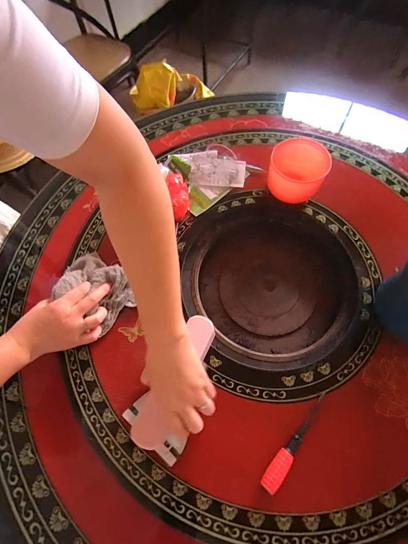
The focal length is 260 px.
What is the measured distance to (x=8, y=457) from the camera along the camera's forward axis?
1.371 feet

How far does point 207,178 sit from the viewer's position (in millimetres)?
557

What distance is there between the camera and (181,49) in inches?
72.40

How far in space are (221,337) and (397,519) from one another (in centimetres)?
32.9

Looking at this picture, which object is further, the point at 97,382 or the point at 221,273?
the point at 221,273

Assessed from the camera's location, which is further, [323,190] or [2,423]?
[323,190]

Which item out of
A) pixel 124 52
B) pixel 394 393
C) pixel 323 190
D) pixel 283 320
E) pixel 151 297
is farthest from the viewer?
pixel 124 52

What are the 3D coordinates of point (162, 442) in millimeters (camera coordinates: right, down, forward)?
(-60, 245, 375)

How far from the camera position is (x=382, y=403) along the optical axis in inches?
15.55

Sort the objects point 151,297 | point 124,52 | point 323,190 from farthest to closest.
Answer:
1. point 124,52
2. point 323,190
3. point 151,297

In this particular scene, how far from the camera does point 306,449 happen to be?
1.247 feet

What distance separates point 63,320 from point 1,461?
25.5 cm

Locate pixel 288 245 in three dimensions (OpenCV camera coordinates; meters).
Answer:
(0.180, -0.056, 0.553)

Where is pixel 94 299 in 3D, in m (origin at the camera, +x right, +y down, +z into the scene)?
(-0.178, 0.045, 0.424)

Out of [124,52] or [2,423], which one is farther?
[124,52]

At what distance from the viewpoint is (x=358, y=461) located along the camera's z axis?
0.366 meters

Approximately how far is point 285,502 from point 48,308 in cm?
43.5

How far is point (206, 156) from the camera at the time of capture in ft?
1.861

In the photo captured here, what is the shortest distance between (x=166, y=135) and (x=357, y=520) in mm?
836

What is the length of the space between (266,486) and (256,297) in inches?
11.77

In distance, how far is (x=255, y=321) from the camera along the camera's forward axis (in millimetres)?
514

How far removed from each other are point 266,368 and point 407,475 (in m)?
0.223

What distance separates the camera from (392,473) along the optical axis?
35.7 centimetres
